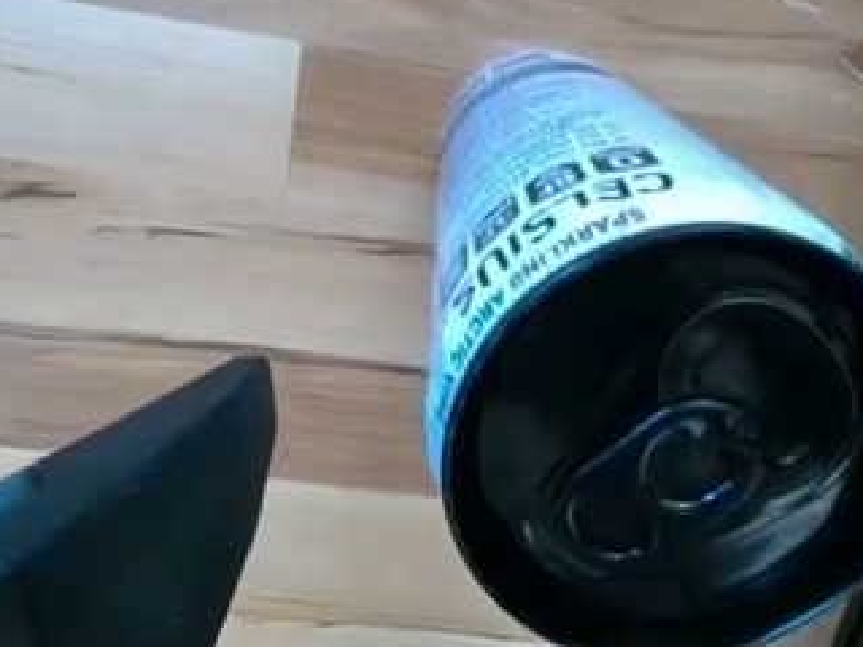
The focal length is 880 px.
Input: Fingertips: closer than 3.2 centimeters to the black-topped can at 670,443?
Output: Yes.
